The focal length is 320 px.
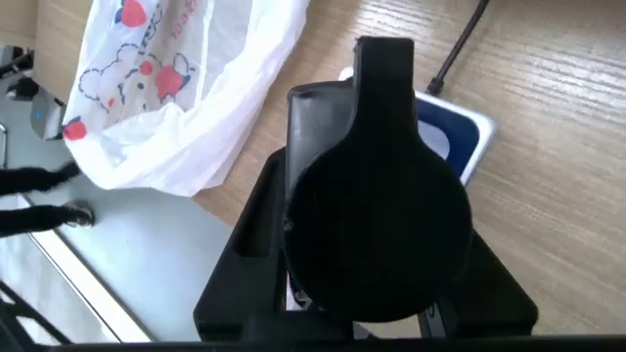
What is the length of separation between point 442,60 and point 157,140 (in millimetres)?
227

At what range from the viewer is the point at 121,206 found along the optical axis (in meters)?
1.665

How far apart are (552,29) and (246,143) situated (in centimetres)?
25.4

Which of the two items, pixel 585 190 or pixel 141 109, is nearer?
pixel 585 190

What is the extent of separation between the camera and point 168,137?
26.0cm

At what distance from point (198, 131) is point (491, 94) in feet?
0.725

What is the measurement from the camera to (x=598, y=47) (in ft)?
0.605

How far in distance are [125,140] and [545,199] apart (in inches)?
14.45

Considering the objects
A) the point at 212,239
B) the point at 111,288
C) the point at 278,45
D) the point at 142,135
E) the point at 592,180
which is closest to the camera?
the point at 592,180

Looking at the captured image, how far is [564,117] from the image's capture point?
0.636ft

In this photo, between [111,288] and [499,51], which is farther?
[111,288]

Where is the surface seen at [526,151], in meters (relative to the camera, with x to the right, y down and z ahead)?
(0.141, -0.016, 0.205)

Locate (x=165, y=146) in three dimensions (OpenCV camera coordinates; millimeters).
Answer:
(-117, -24, 261)

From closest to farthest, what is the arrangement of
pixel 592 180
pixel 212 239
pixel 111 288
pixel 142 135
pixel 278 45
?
pixel 592 180 → pixel 278 45 → pixel 142 135 → pixel 212 239 → pixel 111 288

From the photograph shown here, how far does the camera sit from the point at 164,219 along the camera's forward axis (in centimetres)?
150.9

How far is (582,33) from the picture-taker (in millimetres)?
188

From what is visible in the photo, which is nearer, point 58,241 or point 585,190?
point 585,190

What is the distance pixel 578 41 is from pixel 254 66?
21.5 cm

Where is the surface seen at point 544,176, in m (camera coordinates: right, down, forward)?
(0.150, 0.001, 0.201)

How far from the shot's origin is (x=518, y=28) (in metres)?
0.203

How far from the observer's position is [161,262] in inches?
59.75

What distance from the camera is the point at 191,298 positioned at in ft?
4.687

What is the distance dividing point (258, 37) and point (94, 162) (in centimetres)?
19.1
